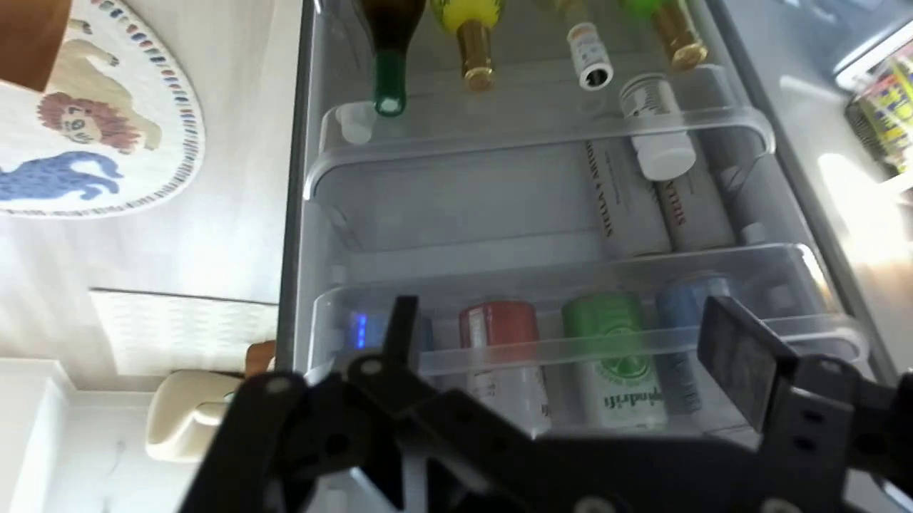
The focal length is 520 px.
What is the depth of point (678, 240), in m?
0.481
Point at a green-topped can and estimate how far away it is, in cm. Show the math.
Location: (606, 317)
Edge pixels: (576, 373), (651, 355)
Apparent size = √((651 - 576)² + (373 - 355)²) = 77 px
Real size ≈ 5.9 cm
Distance = focal length × real size / apparent size = 520 × 5.9 / 77 = 39.8 cm
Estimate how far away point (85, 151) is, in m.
1.922
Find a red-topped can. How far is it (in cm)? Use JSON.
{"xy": [503, 328], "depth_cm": 41.5}
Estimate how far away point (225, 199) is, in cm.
228.4
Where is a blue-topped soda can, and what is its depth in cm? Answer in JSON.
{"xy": [685, 306], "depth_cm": 43.3}
